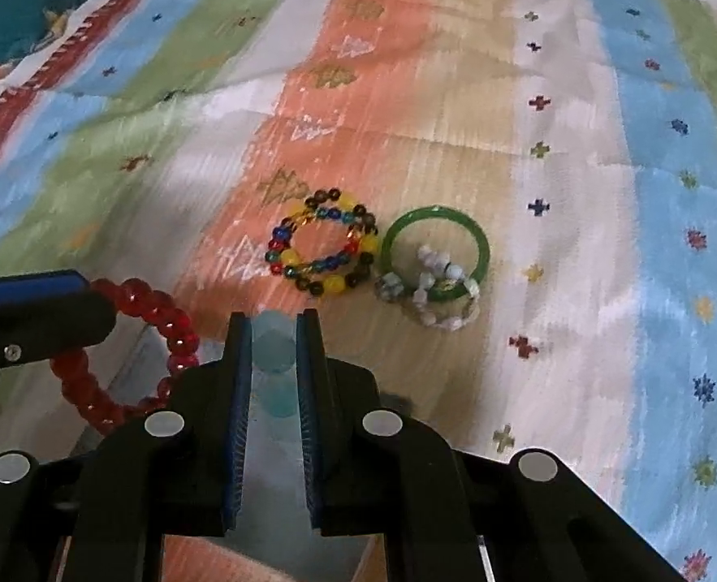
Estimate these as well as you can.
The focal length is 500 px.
<question>What is the distance between the camera and point (505, 271)? Tell me briefly.</question>
<answer>About 32.6 cm.</answer>
<question>Camera-to-point (257, 156) range? Tell me briefly.</question>
<answer>The camera is 39.0 cm from point (257, 156).</answer>
<question>Which of point (611, 81) or point (34, 475) is the shorter distance from the camera? Tell me briefly.</question>
<answer>Point (34, 475) is the nearer one.</answer>
<question>What's the camera depth reading for point (632, 130)? Tell me briefly.</question>
<answer>It's roughly 37.7 cm from the lens.</answer>
<question>How far off is point (328, 84) from whoever took this picture? Tell me briefly.</question>
<answer>I'd estimate 42.5 cm.</answer>
<question>Any idea how far point (328, 84) is from point (611, 81)? Tell me briefly.</question>
<answer>I get 27.6 cm.</answer>
<question>Compute the depth of point (317, 139) in camera coordinates. Tell me briefly.</question>
<answer>I'd estimate 39.7 cm.</answer>
